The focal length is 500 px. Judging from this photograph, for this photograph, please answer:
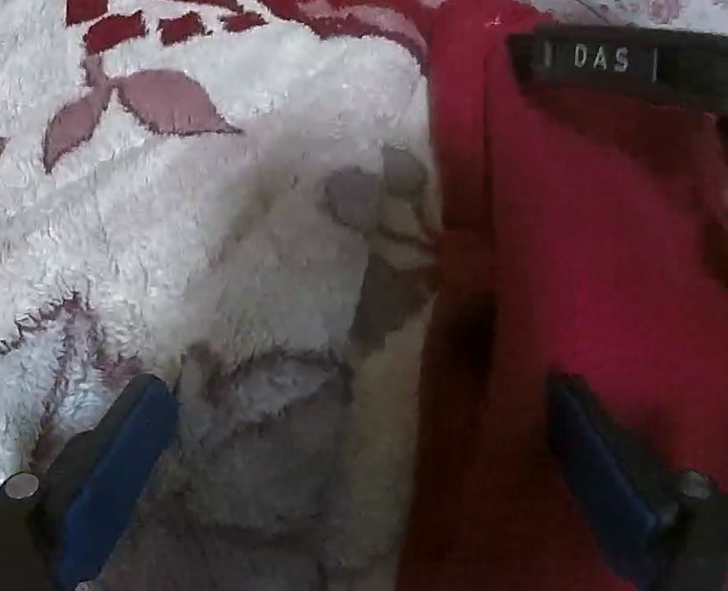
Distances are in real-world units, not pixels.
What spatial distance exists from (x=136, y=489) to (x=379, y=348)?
7.2cm

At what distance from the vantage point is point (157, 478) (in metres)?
0.105

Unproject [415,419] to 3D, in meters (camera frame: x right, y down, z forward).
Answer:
(0.013, 0.032, 0.127)

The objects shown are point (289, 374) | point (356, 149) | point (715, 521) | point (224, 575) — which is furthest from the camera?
point (356, 149)

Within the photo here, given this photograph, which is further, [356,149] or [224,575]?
[356,149]

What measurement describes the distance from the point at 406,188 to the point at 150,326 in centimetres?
8.9

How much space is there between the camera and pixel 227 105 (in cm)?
16.7

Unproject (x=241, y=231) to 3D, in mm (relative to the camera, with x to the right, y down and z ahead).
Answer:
(-35, -18, 138)

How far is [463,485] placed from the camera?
11.0cm

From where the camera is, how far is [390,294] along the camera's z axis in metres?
0.141

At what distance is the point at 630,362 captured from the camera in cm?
12.4

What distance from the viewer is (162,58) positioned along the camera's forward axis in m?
0.176

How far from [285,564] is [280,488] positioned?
0.018m

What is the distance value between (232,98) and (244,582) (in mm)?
156

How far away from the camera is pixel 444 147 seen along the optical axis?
167 millimetres

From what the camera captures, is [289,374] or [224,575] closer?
[224,575]

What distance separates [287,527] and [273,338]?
4.5 cm

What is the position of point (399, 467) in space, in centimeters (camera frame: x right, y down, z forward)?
(0.9, 4.3, 12.1)

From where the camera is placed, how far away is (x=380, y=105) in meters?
0.165

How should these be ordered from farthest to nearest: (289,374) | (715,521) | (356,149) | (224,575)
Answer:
1. (356,149)
2. (289,374)
3. (224,575)
4. (715,521)

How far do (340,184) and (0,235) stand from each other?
0.366 feet

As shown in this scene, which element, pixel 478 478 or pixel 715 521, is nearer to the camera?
pixel 715 521

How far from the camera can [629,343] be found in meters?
0.126
